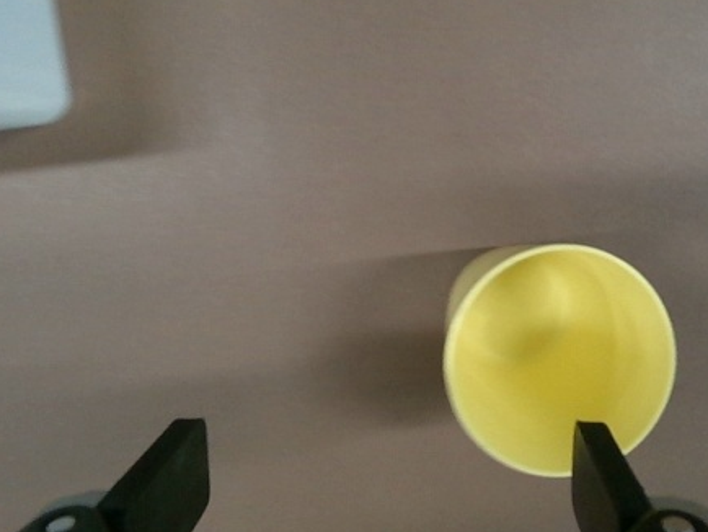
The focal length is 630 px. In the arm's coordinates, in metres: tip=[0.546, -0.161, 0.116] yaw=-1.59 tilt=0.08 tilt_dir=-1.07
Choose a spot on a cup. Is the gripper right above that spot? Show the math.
Cup: pixel (560, 335)
Where the gripper would land: (388, 348)
Error right in the picture ≈ 0.076 m
Error up in the picture ≈ 0.005 m
Picture right, in the arm's axes = (cos(yaw), sin(yaw)) = (cos(-1.59), sin(-1.59)) = (-0.019, -1.000)
Picture up, in the arm's axes = (-sin(yaw), cos(yaw)) = (1.000, -0.019)
Move = error right · picture right + error up · picture up = 0.076 · (-0.019, -1.000) + 0.005 · (1.000, -0.019) = (0.004, -0.076) m
Goal = tip + move = (0.546, -0.161) + (0.004, -0.076) = (0.550, -0.237) m
Distance to move = √(0.004² + (-0.076)²) = 0.076 m
Lined up (within 0.02 m)? 0.076 ≥ 0.02, so no
